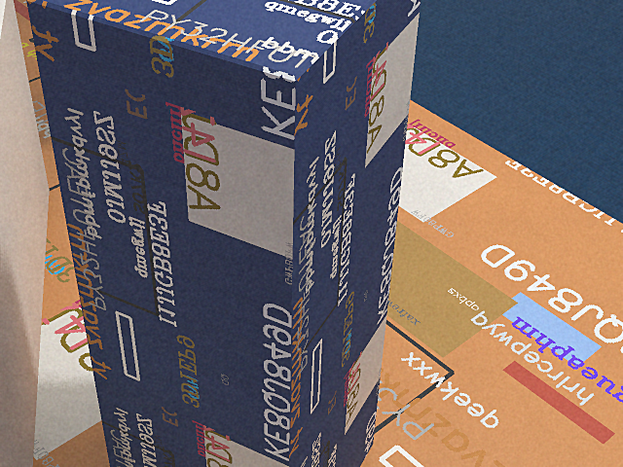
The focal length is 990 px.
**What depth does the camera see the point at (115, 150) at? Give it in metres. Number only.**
0.251

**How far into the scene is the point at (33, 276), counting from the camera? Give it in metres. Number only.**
0.433

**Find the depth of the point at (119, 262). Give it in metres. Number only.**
0.279

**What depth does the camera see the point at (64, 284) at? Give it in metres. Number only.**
0.464

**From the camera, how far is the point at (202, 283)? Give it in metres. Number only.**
0.266

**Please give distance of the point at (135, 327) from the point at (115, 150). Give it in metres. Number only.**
0.065

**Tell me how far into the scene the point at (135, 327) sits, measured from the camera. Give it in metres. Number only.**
0.294

